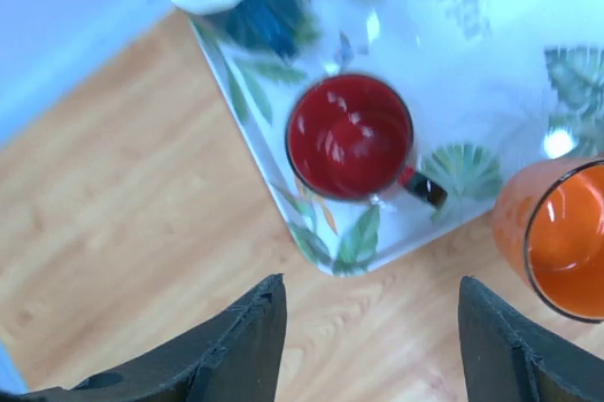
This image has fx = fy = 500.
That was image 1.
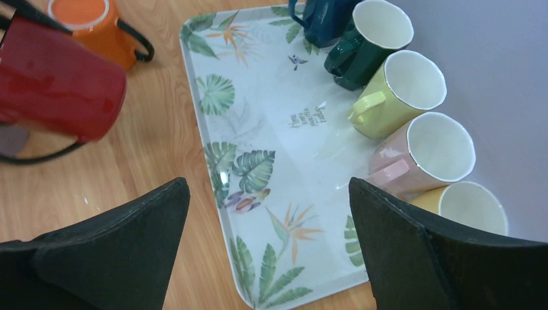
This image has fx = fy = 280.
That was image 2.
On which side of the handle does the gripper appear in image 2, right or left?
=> right
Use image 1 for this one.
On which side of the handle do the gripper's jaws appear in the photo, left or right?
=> left
